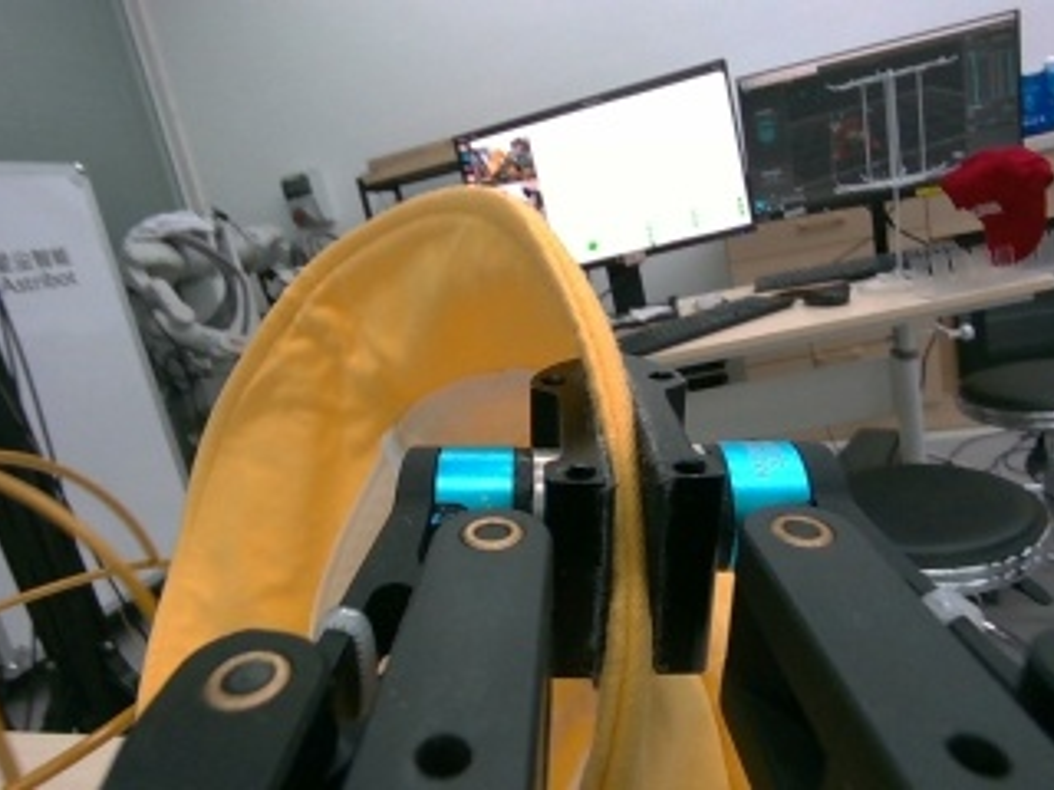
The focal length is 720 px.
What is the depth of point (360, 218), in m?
3.28
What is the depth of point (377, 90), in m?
3.07
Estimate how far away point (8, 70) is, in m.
2.60
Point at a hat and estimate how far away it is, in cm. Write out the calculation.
Pixel: (996, 185)
Edge pixels: (980, 154), (1039, 236)
Size in the image = √((1039 - 980)² + (236 - 154)²) = 101 px
Physical size ≈ 18.0 cm
Distance = focal length · physical size / size in the image = 720 · 18.0 / 101 = 128.3 cm
